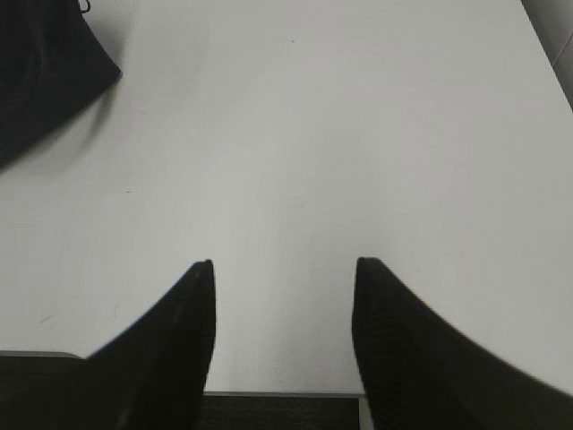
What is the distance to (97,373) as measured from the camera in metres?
0.069

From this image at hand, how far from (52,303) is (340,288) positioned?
0.228 metres

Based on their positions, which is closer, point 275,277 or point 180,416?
point 180,416

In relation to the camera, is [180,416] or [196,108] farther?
[196,108]

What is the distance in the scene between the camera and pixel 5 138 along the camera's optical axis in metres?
0.402

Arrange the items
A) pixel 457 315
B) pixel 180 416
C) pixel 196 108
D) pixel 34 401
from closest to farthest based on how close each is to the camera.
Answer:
1. pixel 34 401
2. pixel 180 416
3. pixel 457 315
4. pixel 196 108

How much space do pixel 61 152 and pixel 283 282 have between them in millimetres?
260

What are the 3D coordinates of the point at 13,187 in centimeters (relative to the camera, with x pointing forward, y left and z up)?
(41.3, 25.6, 1.0)

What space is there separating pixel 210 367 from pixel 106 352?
265 mm

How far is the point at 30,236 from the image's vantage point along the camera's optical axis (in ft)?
1.256

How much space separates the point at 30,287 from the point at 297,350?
0.220m

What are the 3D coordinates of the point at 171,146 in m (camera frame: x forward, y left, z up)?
(0.442, 0.118, 0.053)

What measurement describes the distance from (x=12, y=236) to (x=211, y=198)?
17.2 centimetres

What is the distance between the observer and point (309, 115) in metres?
0.464

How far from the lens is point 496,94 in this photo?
475mm

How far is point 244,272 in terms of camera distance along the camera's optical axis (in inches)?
14.28

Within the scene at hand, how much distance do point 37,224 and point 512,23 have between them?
57.5cm

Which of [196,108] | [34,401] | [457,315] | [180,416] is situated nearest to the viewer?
[34,401]

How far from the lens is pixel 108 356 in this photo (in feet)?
0.245

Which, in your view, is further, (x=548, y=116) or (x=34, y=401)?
(x=548, y=116)

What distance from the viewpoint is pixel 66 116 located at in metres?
0.439

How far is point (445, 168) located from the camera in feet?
1.371

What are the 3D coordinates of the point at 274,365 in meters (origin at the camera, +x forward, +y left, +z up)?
(0.320, 0.010, -0.121)
